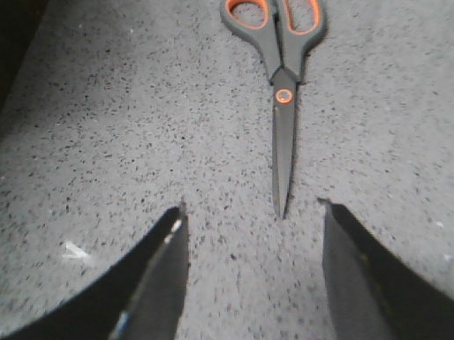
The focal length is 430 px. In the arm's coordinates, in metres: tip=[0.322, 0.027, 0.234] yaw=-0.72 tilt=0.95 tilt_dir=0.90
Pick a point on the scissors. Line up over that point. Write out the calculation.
Scissors: at (282, 46)
Where the gripper would land: (277, 319)
Offset right in the picture: about 0.014 m
Offset up in the picture: about 0.180 m
Picture right, in the arm's axes = (cos(yaw), sin(yaw)) = (cos(-0.72), sin(-0.72)) = (0.752, -0.659)
Picture up, in the arm's axes = (-sin(yaw), cos(yaw)) = (0.659, 0.752)
Move = offset right * picture right + offset up * picture up = 0.014 * (0.752, -0.659) + 0.180 * (0.659, 0.752) = (0.129, 0.126) m
Target = tip + move = (0.322, 0.027) + (0.129, 0.126) = (0.451, 0.153) m
Length of the move = sqrt(0.129^2 + 0.126^2) = 0.180 m
Lined up before moving (within 0.02 m)? 0.180 >= 0.02, so no
